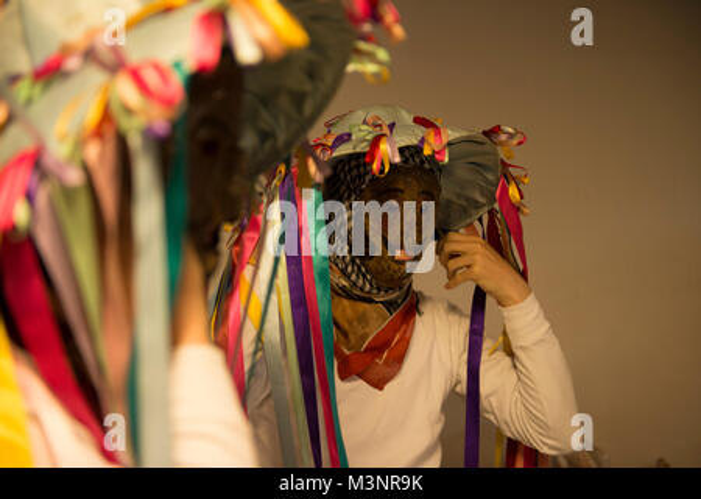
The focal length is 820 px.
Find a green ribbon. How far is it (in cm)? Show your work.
Location: (148, 306)
Edges: (142, 134), (154, 465)
Apparent size = √((154 - 142)² + (465 - 134)²) = 331 px
Physical size ≈ 36.1 cm
Distance from the camera = focal length · physical size / apparent size = 820 · 36.1 / 331 = 89.4 cm
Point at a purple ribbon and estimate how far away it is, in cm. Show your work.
Location: (302, 325)
Edges: (287, 175), (318, 465)
Apparent size = √((318 - 287)² + (465 - 175)²) = 292 px
Physical size ≈ 50.9 cm
Distance from the camera = focal length · physical size / apparent size = 820 · 50.9 / 292 = 142.9 cm
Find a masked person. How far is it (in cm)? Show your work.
Location: (418, 325)
Edges: (380, 106), (440, 462)
Apparent size = √((440 - 380)² + (462 - 106)²) = 361 px
Physical size ≈ 71.3 cm
Distance from the camera = focal length · physical size / apparent size = 820 · 71.3 / 361 = 162.0 cm
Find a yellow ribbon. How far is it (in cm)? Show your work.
Location: (95, 109)
Edges: (86, 134), (108, 83)
Apparent size = √((108 - 86)² + (134 - 83)²) = 56 px
Physical size ≈ 6.1 cm
Distance from the camera = focal length · physical size / apparent size = 820 · 6.1 / 56 = 89.3 cm
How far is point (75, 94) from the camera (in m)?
0.912
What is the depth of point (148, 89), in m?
0.885
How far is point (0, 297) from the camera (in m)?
0.984
